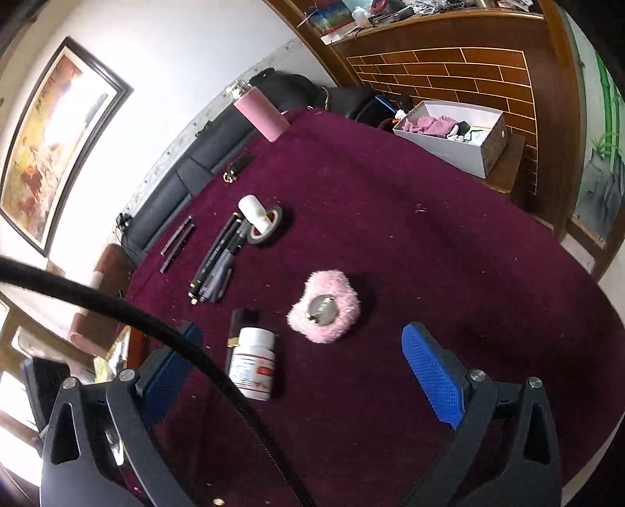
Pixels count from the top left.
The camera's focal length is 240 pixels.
What depth would a depth sensor at the camera report for the point at column 308, row 131?
43.1 cm
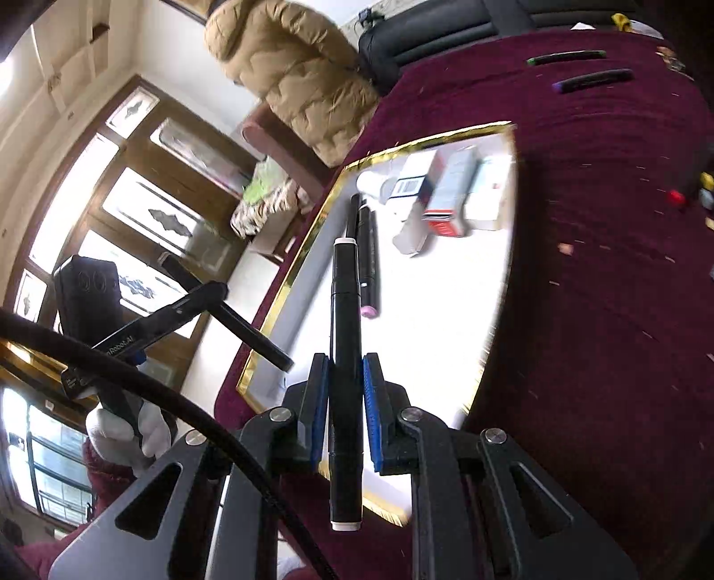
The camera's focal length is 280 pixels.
What depth would a depth sensor at the camera report for the point at column 292, row 66?
64.1 cm
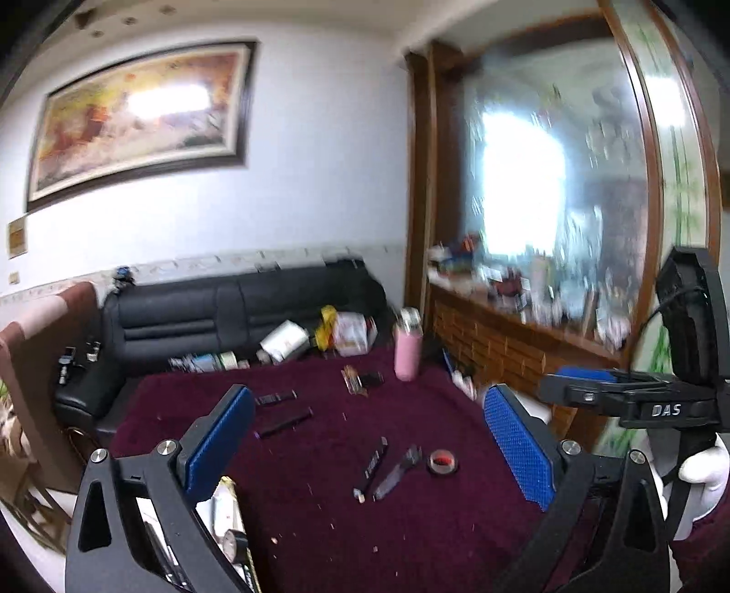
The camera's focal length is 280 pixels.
What depth would a depth sensor at the camera report for the point at column 585, row 335?
78.4 cm
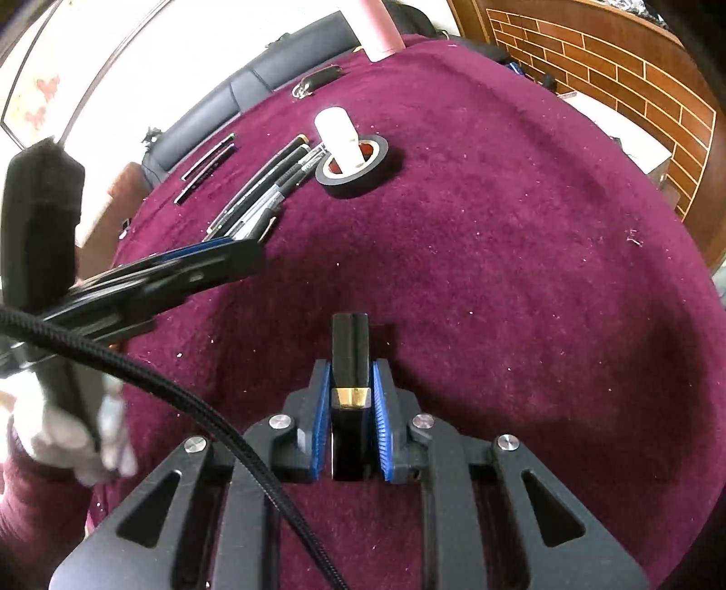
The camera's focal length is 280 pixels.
What depth would a depth sensor at the camera report for the point at column 397, row 231?
16.0 cm
